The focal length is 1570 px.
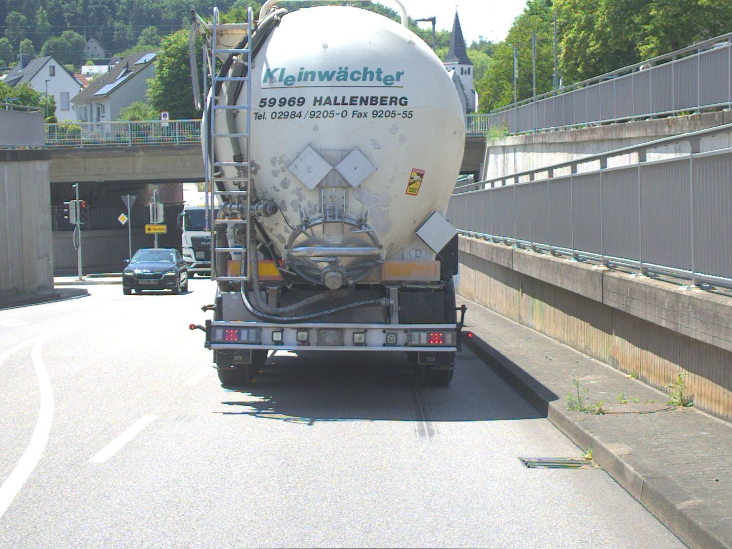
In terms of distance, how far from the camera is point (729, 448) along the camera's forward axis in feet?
34.4

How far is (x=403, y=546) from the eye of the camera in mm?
8030

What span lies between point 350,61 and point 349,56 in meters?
0.06

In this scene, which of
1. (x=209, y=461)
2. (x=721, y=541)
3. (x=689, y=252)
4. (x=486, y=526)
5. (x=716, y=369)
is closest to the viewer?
(x=721, y=541)

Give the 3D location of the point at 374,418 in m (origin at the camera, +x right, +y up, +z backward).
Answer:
(0.07, -1.25, -13.76)

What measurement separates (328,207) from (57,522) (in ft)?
19.4

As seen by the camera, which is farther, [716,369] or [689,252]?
[689,252]

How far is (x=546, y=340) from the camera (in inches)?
873

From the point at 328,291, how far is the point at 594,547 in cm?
908

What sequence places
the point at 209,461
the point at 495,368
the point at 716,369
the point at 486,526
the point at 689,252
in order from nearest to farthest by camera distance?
the point at 486,526 → the point at 209,461 → the point at 716,369 → the point at 689,252 → the point at 495,368

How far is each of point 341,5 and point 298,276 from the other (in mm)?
2501

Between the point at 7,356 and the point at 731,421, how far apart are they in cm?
1180

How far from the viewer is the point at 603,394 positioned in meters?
14.4

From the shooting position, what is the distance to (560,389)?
1515 centimetres

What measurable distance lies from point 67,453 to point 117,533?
3.10m

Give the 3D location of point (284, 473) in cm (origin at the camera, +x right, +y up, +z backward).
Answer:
(-55, -133, -1052)

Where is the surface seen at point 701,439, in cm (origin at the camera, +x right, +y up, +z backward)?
(235, -115, -1100)

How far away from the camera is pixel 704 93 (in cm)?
2998

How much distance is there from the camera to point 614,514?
894cm

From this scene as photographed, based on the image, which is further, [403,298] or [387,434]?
[403,298]

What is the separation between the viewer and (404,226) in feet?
47.1

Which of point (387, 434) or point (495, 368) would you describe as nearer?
point (387, 434)

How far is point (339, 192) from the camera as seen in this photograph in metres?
14.0
